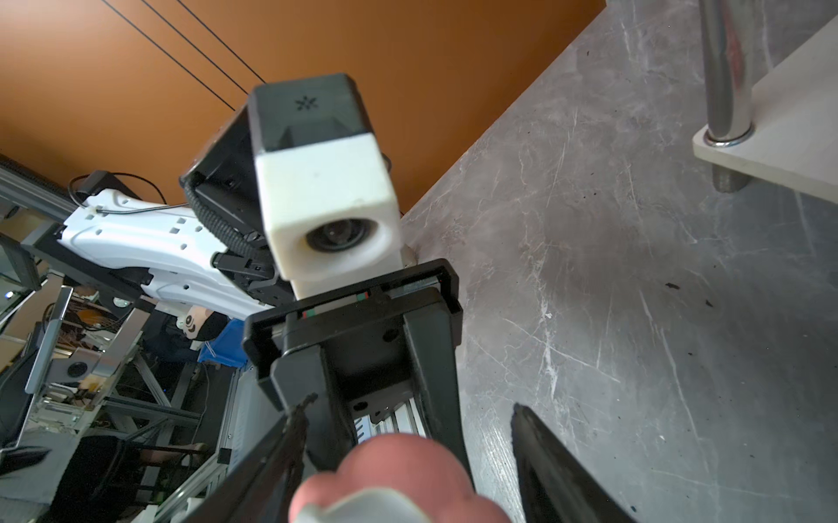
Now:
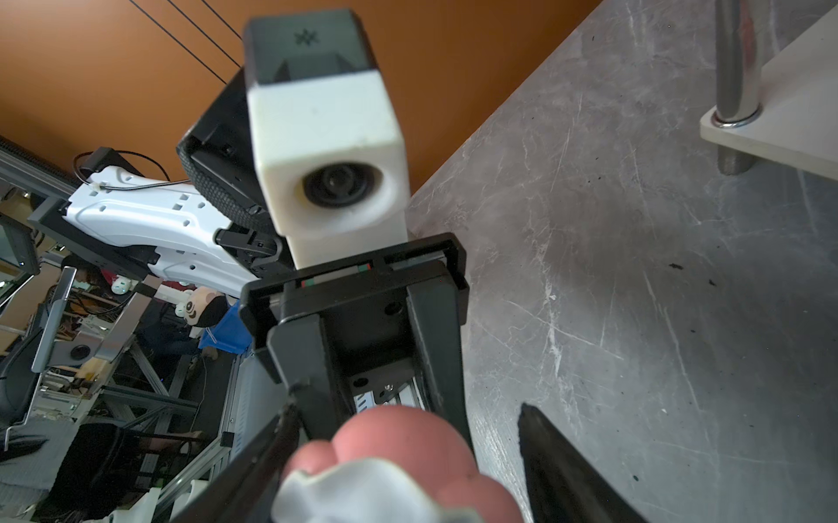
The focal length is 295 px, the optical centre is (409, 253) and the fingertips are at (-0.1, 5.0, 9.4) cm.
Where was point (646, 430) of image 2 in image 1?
[644, 458]
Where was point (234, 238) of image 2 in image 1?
[231, 262]
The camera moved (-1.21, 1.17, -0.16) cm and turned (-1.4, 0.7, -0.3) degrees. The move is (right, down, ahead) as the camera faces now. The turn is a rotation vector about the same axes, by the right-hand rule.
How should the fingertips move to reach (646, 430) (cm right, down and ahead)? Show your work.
In image 1: (644, 458)
Lens distortion: small, but non-square pixels can throw off triangulation
Depth ≈ 24.8 cm
Right of the camera ≈ 20.1 cm
Down from the camera ≈ 14.1 cm
From the fingertips = (right, down, depth) − fingertips = (20.1, 14.1, 24.8) − (-0.1, 5.0, 9.4) = (20.2, 9.1, 15.4) cm
Would closing now pinch that exact spot? no
